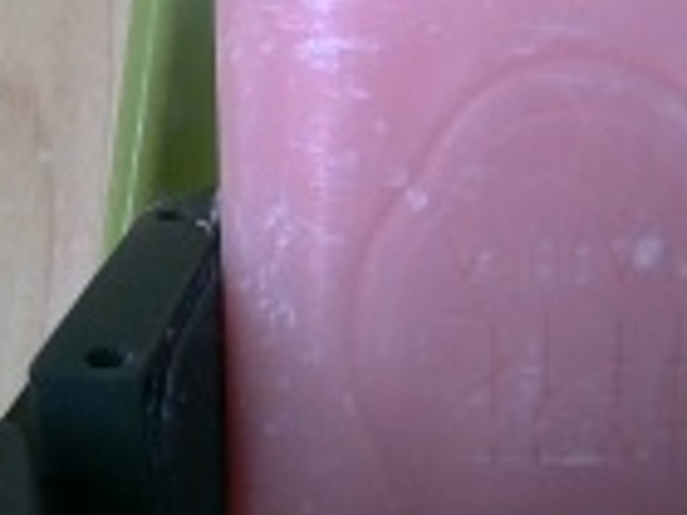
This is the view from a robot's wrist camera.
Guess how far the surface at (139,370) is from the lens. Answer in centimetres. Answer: Roughly 7.1 cm from the viewpoint.
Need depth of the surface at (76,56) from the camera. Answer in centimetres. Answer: 17.9 cm from the camera.
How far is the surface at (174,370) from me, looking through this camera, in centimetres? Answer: Approximately 7.6 cm.
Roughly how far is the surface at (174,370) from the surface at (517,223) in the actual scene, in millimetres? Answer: approx 26 mm
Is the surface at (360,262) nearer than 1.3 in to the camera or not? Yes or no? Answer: no
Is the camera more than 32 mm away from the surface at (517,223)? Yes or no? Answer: yes
